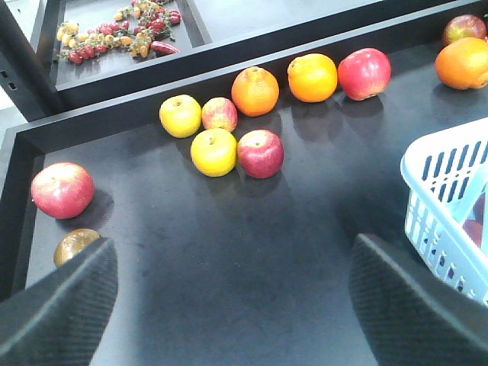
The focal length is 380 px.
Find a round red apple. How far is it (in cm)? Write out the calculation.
Position in the image: (63, 187)
Edges: (42, 169), (83, 210)
Size in pixels = √((83 - 42)² + (210 - 169)²) = 58 px
Physical size ≈ 9.4 cm
Depth = focal length × physical size / size in pixels = 380 × 9.4 / 58 = 61.6 cm
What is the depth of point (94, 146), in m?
0.776
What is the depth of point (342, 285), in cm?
50.0
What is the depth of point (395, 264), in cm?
9.8
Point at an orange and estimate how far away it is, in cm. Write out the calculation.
Position in the image: (461, 62)
Edges: (461, 39), (461, 89)
Size in pixels = 89 - 39 = 50 px
Physical size ≈ 8.9 cm
Depth = focal length × physical size / size in pixels = 380 × 8.9 / 50 = 67.6 cm
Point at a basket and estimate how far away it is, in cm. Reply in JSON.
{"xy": [444, 164], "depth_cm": 46.4}
